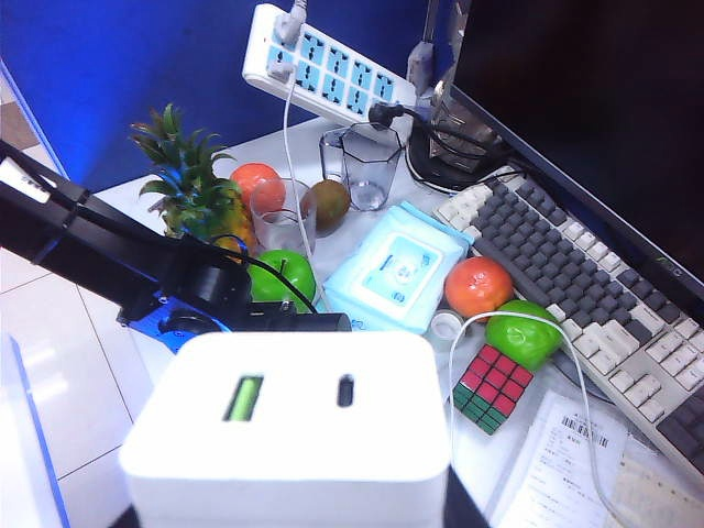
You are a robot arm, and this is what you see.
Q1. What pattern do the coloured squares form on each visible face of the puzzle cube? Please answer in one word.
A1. Grid

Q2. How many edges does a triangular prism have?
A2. Nine edges

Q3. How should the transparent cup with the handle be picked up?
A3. Gently, without squeezing too hard

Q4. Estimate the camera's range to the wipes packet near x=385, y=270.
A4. approx. 606 millimetres

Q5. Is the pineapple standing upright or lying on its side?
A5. Standing upright

